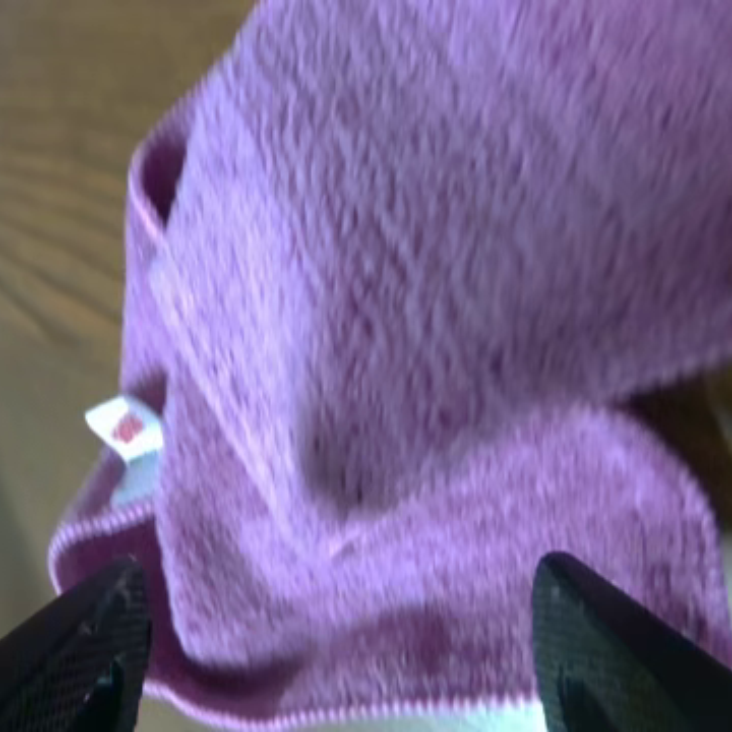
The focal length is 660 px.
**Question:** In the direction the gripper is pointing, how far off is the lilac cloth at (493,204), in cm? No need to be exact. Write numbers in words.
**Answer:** four centimetres

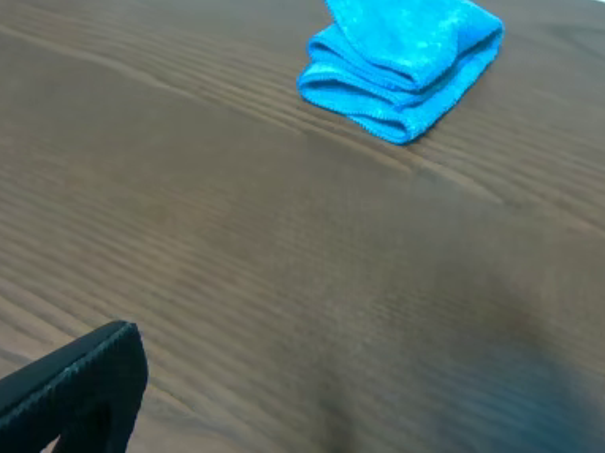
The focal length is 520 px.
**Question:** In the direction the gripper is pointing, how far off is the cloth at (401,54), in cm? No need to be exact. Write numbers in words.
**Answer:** thirty centimetres

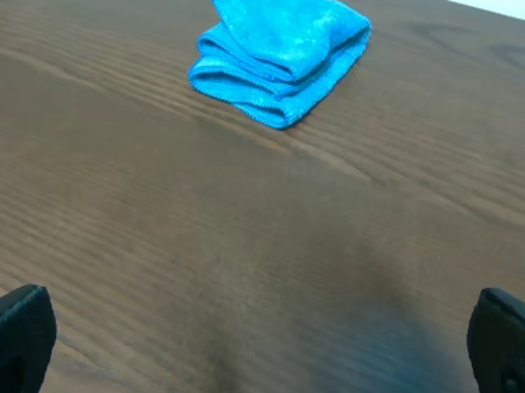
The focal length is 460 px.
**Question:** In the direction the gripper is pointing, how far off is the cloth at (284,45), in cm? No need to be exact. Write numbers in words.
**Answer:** thirty centimetres

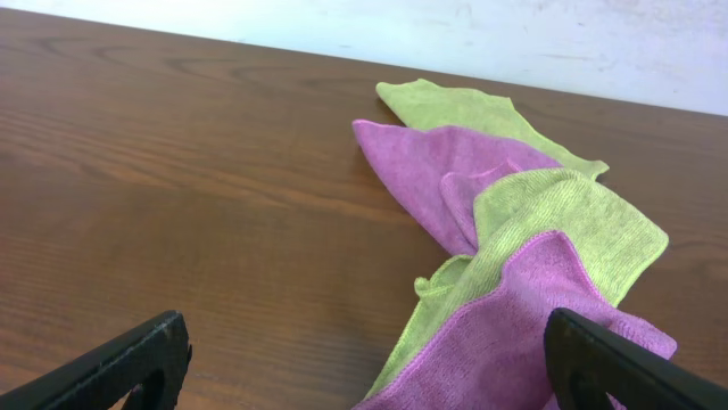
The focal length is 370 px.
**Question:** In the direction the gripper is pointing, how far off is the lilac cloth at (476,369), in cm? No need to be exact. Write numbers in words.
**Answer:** seven centimetres

